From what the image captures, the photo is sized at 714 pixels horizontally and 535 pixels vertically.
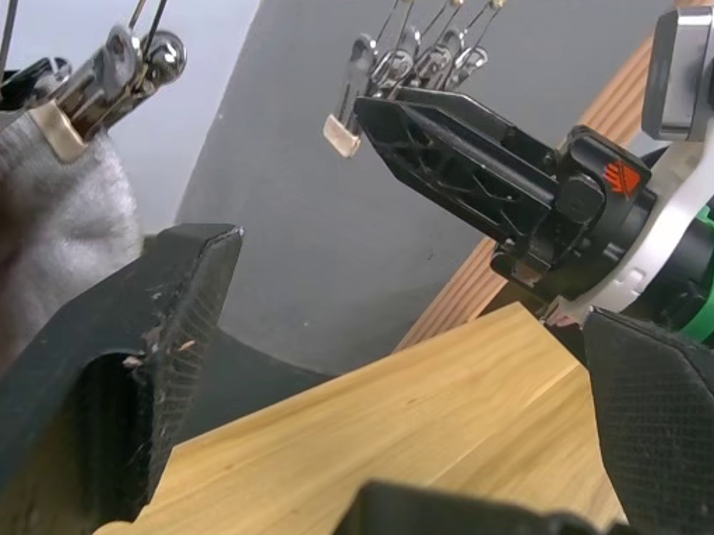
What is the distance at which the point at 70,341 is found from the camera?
6.5 cm

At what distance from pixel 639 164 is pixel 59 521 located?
0.587 feet

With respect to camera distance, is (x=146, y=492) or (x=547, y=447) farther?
(x=547, y=447)

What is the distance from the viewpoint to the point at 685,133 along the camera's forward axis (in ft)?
0.541

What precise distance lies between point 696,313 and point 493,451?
0.252 m

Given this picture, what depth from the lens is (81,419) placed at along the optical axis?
0.063 metres

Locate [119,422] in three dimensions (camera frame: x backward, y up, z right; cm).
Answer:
(-6.7, -1.8, -2.8)

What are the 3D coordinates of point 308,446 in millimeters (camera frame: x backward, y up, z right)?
(-372, -119, -33)

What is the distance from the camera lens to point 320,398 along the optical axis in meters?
0.409

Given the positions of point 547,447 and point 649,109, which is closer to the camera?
point 649,109

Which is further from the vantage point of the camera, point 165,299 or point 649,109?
point 649,109

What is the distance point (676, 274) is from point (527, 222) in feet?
0.178

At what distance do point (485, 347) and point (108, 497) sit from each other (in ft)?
1.515

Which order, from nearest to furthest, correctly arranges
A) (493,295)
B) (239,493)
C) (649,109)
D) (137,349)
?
(137,349) < (649,109) < (239,493) < (493,295)

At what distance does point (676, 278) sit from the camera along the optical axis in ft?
0.591

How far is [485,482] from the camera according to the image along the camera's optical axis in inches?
14.90

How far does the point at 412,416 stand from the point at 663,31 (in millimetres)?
315

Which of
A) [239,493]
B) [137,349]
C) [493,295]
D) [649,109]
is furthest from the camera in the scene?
[493,295]

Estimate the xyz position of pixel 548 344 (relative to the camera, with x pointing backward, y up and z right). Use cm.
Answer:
(-53.1, -7.5, 18.6)

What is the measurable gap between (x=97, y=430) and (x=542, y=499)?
0.379 m

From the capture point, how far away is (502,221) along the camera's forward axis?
180 mm

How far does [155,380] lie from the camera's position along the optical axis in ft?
0.212

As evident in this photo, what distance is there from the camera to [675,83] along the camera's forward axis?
0.158m
